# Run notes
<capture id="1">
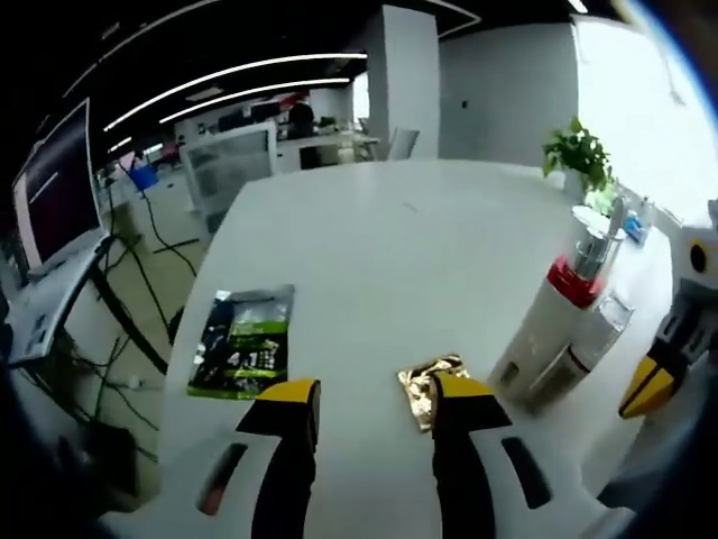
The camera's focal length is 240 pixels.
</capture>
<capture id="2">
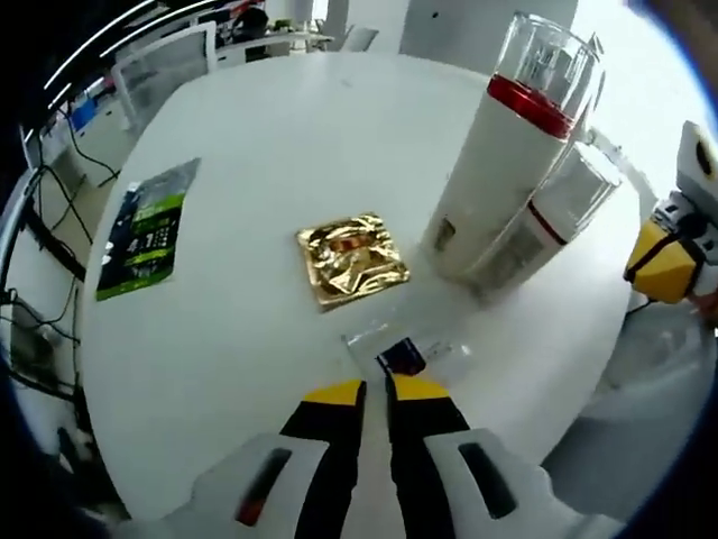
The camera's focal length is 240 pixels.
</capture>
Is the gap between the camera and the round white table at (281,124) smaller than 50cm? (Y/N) Y.
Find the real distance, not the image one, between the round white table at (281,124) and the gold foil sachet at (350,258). 22.7cm.
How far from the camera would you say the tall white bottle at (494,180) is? 9.2cm.
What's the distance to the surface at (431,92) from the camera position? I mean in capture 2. 40.3cm.
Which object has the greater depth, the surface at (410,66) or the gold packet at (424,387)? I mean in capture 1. The surface at (410,66).
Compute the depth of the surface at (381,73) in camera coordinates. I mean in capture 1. 212.1cm.
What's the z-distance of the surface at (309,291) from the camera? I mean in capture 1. 30.2cm.
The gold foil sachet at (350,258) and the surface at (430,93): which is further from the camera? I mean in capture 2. The surface at (430,93).
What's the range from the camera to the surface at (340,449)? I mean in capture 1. 14.6cm.
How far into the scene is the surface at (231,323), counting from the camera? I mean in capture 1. 24.9cm.
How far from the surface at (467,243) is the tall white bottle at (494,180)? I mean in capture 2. 4.4cm.
